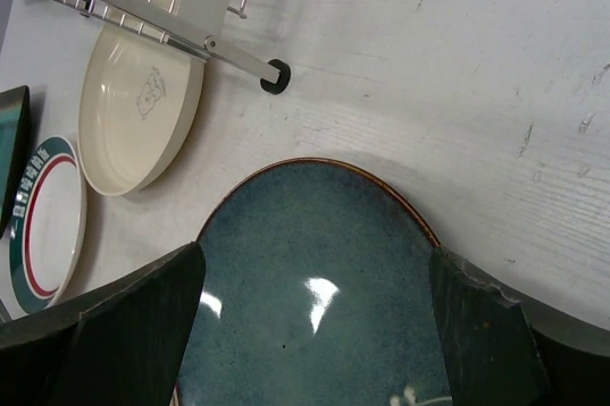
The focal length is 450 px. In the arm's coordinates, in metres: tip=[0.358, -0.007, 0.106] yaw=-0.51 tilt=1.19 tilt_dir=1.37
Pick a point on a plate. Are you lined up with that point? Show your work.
Plate: pixel (312, 371)
Going straight down, the gripper lands at: (416, 268)
Error right in the image ≈ -0.074 m
Error up in the image ≈ -0.055 m
Image right, in the arm's axes = (cos(yaw), sin(yaw)) = (cos(-0.51), sin(-0.51)) = (0.873, -0.488)
Image up, in the arm's axes = (-sin(yaw), cos(yaw)) = (0.488, 0.873)
Move = error right × image right + error up × image up = -0.074 × (0.873, -0.488) + (-0.055) × (0.488, 0.873) = (-0.091, -0.012) m
Target = tip + move = (0.358, -0.007) + (-0.091, -0.012) = (0.267, -0.019) m
Distance to move = √((-0.091)² + (-0.012)²) = 0.092 m
Lined up (within 0.02 m)? 0.092 ≥ 0.02, so no
